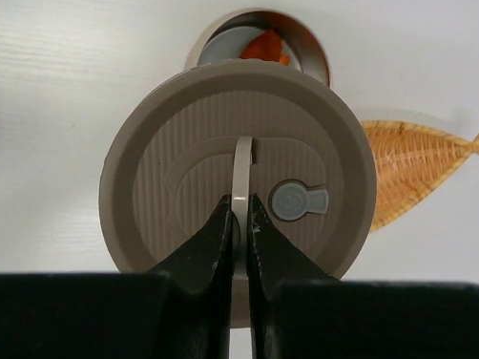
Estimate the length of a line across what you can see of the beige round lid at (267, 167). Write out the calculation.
True span: about 11.3 cm
Endpoints: (105, 163), (374, 171)
Span in pixels = sqrt((374 - 105)^2 + (171 - 163)^2) = 269 px
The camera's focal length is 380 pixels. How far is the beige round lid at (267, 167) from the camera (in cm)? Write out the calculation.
Distance = focal length * true span / span in pixels = 380 * 11.3 / 269 = 16.0 cm
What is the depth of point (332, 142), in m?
0.17
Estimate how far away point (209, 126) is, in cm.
15.9
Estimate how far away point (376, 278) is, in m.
0.40
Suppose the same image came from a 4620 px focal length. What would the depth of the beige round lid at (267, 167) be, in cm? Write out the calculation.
Distance = focal length * true span / span in pixels = 4620 * 11.3 / 269 = 194.1 cm
